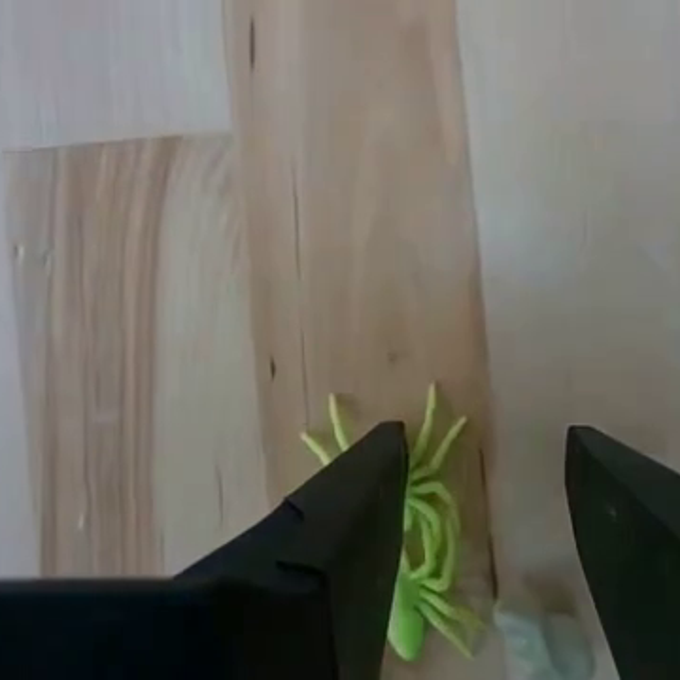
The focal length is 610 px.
From the wrist camera view, how far is the green spider at <422, 607> from the fingertips (mm)?
Answer:
31 mm.
